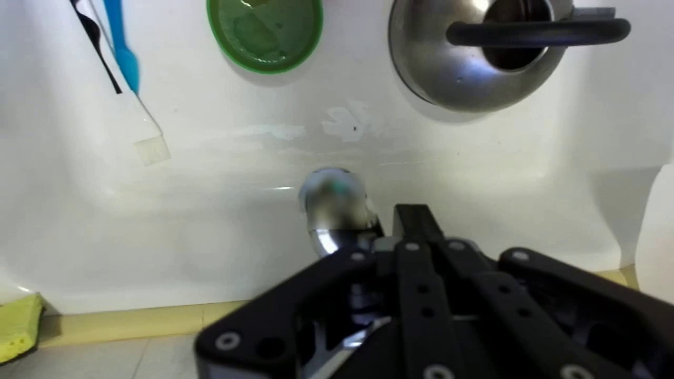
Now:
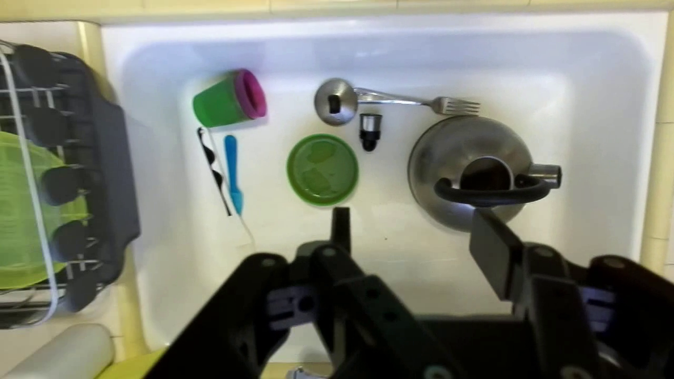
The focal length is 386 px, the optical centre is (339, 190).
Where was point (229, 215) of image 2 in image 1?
[118, 92]
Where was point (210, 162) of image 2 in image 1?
[74, 2]
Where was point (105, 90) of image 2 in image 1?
out of view
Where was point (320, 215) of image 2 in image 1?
[263, 93]
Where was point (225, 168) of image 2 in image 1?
[101, 12]
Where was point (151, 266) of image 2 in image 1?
out of view
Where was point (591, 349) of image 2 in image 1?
on the gripper
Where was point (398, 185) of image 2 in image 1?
[375, 49]
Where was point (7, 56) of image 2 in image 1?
out of view
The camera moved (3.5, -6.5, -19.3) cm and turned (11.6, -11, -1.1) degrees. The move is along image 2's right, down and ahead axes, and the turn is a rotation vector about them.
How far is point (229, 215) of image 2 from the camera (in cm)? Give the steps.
In image 1: (118, 92)
Lens distortion: small
Without the rotation = (118, 92) rotated by (-11.6, 11, 1.1) degrees = (213, 174)
Disparity in y = 174 - 215 = -41 px
Pixels from centre = 174 - 190 = -16 px
Depth = (focal length × move down - pixels from centre × move ahead) / disparity = (386 × (-6.5) - (-16) × (-19.3)) / (-41) = (-2509 - 308.8) / (-41) = -2817.8 / (-41) = 68.7 cm
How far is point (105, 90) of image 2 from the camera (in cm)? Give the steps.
In image 1: out of view, so can't triangulate
Depth ≈ 51.1 cm
